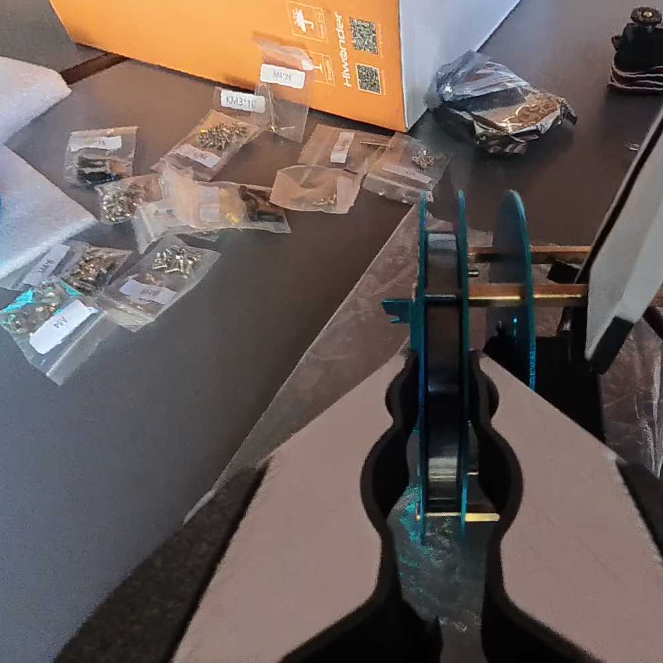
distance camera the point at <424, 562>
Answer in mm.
202
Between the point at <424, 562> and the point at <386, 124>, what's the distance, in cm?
29.1
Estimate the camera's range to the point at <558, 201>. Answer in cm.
32.7
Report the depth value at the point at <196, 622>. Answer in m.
0.069
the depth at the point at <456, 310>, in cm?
14.0
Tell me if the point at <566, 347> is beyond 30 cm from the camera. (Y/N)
N.
